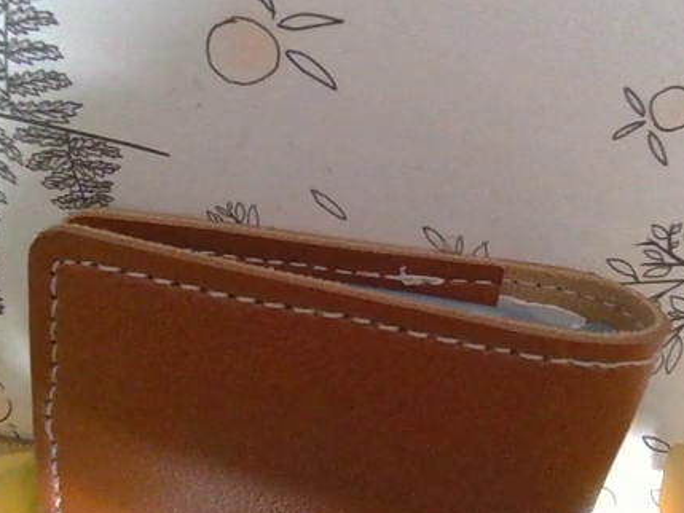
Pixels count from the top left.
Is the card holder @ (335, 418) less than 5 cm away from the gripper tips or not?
yes
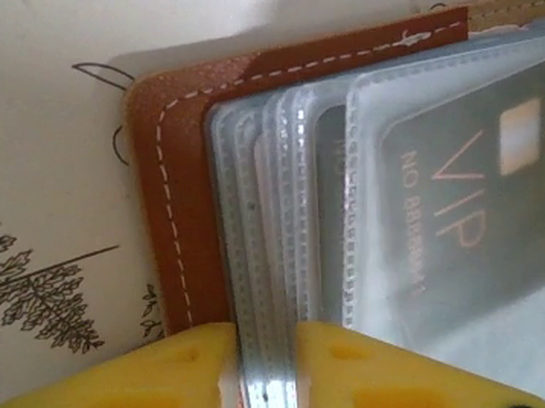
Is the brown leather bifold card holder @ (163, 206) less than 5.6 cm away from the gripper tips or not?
yes
